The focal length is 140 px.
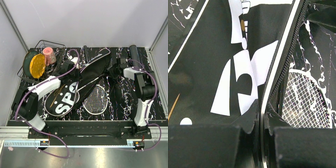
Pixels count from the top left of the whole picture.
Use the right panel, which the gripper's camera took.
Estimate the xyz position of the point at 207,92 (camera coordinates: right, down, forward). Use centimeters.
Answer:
(-7.5, 1.4, 23.5)

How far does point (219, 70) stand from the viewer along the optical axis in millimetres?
238

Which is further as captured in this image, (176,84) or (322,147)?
(176,84)

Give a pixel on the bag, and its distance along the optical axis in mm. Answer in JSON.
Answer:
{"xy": [203, 70], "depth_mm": 237}

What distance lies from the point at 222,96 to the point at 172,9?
0.155 meters

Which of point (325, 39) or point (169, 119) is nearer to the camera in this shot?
point (169, 119)

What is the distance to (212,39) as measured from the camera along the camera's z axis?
239 millimetres

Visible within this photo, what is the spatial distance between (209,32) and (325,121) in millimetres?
321

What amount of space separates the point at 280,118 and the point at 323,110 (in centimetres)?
27.7

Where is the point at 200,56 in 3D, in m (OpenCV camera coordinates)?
(-0.086, -0.045, 0.236)

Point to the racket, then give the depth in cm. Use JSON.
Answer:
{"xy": [304, 102], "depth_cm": 30.0}

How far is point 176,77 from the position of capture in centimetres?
22.6

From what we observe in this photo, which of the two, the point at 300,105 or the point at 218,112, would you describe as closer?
the point at 218,112

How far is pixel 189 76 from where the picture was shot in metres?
0.232

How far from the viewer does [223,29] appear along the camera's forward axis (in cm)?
23.6

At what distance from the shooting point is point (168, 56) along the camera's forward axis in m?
0.221

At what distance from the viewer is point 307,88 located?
299mm

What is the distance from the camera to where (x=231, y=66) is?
0.228 meters

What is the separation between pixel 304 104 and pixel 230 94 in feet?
0.566
